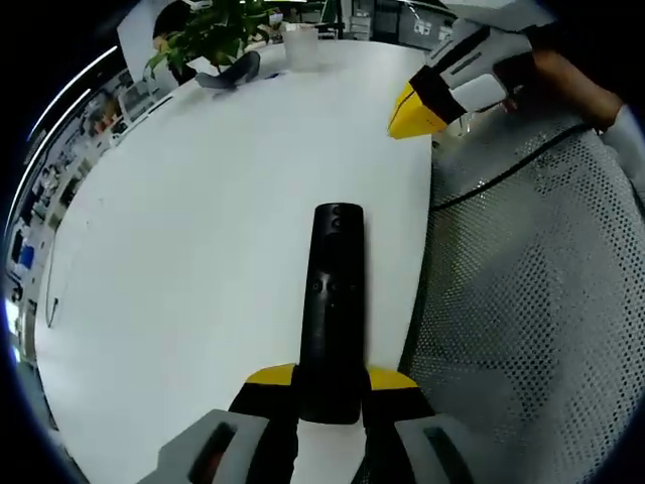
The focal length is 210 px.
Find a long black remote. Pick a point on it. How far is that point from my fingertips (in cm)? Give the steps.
Where the fingertips would meet: pixel (329, 342), depth ≈ 12.4 cm
Long black remote: pixel (330, 372), depth ≈ 10.1 cm
Ahead = object depth - fingertip depth = 10.1 - 12.4 = -2.3 cm
Right of the fingertips ≈ 0.1 cm
Down from the fingertips ≈ 0.9 cm
Total distance = sqrt(ahead^2 + right^2 + down^2) = sqrt((-2.3)^2 + 0.1^2 + 0.9^2) = 2.5 cm
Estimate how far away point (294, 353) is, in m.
0.129
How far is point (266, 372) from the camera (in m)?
0.087
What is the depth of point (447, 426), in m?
0.046
